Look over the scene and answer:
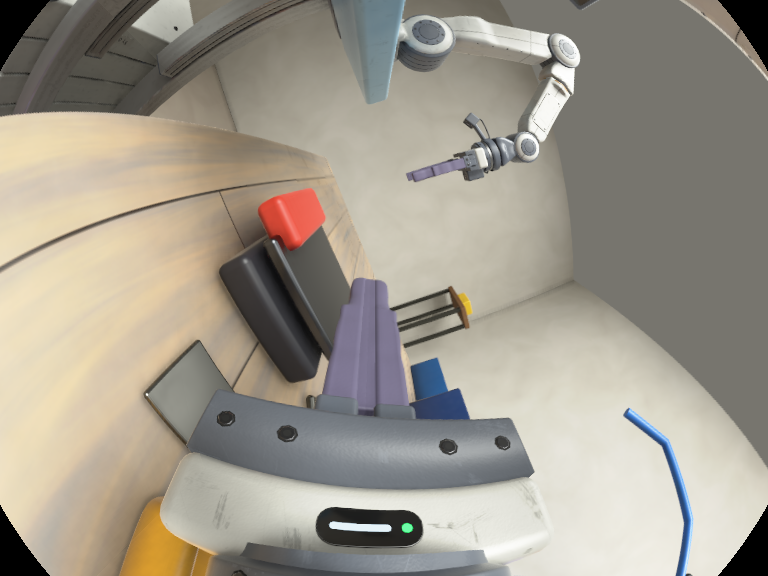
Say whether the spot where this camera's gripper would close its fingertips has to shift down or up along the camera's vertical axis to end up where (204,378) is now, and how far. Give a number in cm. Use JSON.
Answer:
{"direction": "down", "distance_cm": 5.5}

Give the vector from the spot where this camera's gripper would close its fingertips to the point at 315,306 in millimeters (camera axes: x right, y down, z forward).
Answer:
(-52, 15, 65)

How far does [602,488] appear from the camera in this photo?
747 mm

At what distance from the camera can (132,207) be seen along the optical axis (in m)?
0.11

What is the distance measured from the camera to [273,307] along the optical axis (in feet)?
0.66

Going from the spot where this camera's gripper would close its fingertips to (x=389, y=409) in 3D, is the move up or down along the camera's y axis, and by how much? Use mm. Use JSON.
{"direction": "down", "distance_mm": 34}

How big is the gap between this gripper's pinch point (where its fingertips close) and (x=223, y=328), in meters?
0.12

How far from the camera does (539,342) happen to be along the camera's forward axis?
6.168 ft

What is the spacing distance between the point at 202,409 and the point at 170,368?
1.25 inches

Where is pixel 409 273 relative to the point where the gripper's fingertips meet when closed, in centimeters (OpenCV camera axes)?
(22.9, -12.6, 210.7)

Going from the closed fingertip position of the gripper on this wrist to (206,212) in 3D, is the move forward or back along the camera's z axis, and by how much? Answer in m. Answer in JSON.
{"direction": "forward", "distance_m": 0.021}

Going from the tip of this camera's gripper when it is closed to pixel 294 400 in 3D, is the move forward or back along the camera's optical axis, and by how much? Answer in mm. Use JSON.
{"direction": "forward", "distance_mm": 67}

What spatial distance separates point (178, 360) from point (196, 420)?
3.7cm

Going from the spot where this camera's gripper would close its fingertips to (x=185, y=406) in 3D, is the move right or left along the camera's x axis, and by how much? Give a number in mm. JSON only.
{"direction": "left", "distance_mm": 103}

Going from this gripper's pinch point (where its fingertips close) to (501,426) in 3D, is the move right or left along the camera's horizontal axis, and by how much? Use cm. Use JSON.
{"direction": "right", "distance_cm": 4.1}

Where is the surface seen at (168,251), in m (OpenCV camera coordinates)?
(-0.146, -0.025, 0.138)

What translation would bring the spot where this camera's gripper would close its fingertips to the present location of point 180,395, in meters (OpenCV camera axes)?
(-0.105, 0.059, -0.057)

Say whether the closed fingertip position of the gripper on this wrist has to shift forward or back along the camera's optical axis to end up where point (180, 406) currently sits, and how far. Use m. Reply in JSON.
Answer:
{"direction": "back", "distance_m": 0.061}

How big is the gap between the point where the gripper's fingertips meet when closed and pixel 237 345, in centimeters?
11.7

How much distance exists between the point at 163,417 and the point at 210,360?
0.06 metres
